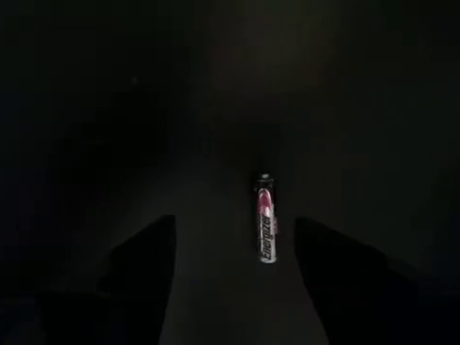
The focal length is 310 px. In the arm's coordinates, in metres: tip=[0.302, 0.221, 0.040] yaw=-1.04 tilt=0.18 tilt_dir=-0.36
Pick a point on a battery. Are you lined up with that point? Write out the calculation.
Battery: pixel (265, 220)
Going straight down, the gripper lands at: (217, 199)
Offset right in the picture ≈ 0.023 m
Offset up in the picture ≈ -0.010 m
Picture right, in the arm's axes = (cos(yaw), sin(yaw)) = (cos(-1.04), sin(-1.04)) = (0.506, -0.862)
Picture up, in the arm's axes = (-sin(yaw), cos(yaw)) = (0.862, 0.506)
Move = offset right * picture right + offset up * picture up = 0.023 * (0.506, -0.862) + (-0.010) * (0.862, 0.506) = (0.003, -0.025) m
New position = tip + move = (0.302, 0.221) + (0.003, -0.025) = (0.305, 0.196) m
Distance to move = sqrt(0.003^2 + (-0.025)^2) = 0.025 m
Lined up (within 0.02 m)? 0.025 >= 0.02, so no
